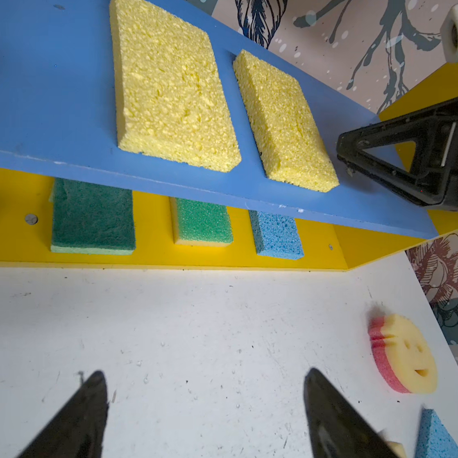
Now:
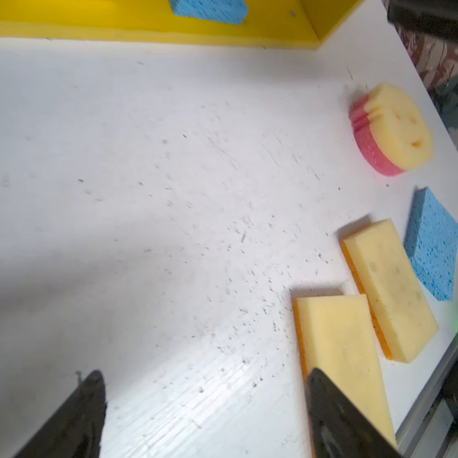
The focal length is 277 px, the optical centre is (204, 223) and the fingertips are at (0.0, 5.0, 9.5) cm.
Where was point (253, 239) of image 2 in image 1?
[292, 446]
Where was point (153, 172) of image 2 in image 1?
[230, 377]
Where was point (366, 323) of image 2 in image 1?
out of view
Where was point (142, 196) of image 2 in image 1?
[221, 397]
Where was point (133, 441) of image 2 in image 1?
out of view
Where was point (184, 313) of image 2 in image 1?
out of view
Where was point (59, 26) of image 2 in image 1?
[192, 265]
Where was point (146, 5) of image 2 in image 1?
[242, 248]
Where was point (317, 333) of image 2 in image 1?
out of view
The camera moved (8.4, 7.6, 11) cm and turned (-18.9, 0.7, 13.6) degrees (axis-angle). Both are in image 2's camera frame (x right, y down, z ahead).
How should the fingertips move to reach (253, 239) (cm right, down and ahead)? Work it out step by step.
In image 1: (292, 446)
Lens distortion: small, but non-square pixels can throw off triangulation
Depth: about 23.4 cm
Right of the camera = (x - centre x) * depth / focal length = (253 - 204) * 23.4 / 277 = 4.1 cm
Down from the camera = (y - centre y) * depth / focal length = (239 - 223) * 23.4 / 277 = 1.4 cm
From the fingertips = (right, down, depth) - fingertips = (4.1, 1.4, 23.4) - (0.0, 5.0, 9.5) = (4.1, -3.6, 13.9) cm
Between the fingers? no
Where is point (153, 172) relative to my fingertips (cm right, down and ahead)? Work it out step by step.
In image 1: (230, 377)
Lens distortion: small, but non-square pixels can throw off triangulation
Depth: about 20.9 cm
Right of the camera: about -3.8 cm
Down from the camera: about -3.6 cm
From the fingertips = (right, down, depth) - fingertips = (-3.8, -3.6, 20.9) - (0.0, 5.0, 9.5) = (-3.8, -8.6, 11.4) cm
Between the fingers? no
